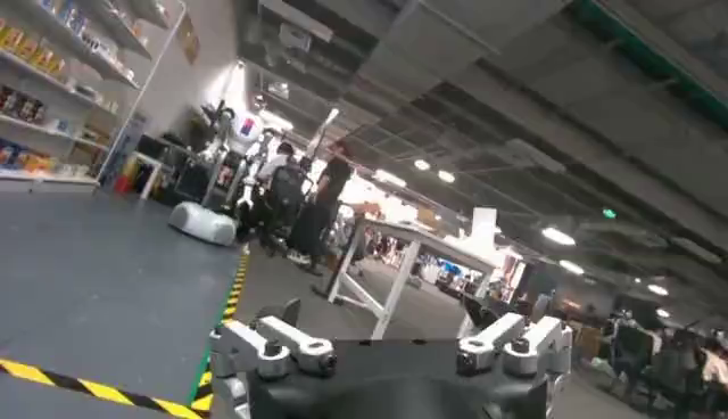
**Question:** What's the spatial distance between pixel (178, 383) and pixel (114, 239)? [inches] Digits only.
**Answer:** 68.8

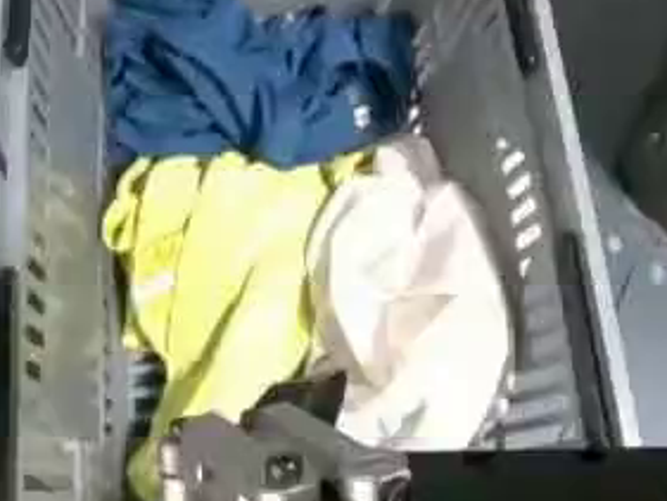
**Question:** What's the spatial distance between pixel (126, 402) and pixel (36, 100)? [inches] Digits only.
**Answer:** 8.1

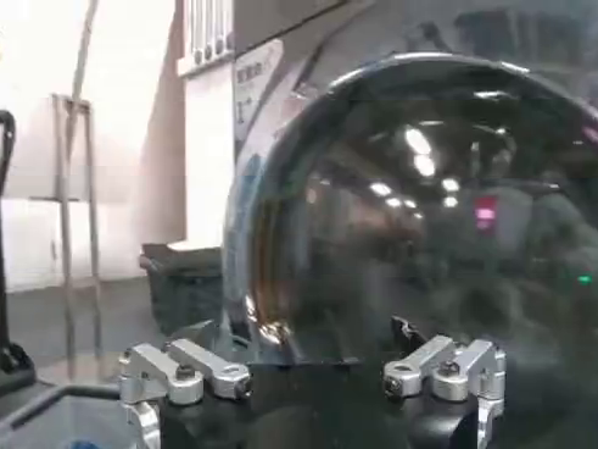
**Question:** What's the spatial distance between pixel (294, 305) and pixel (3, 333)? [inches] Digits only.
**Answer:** 35.4

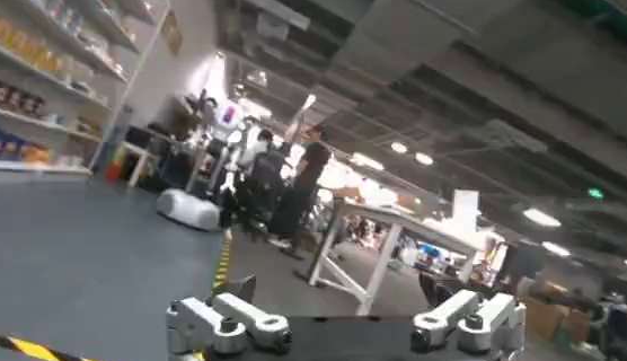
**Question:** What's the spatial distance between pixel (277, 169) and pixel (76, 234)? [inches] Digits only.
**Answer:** 114.7

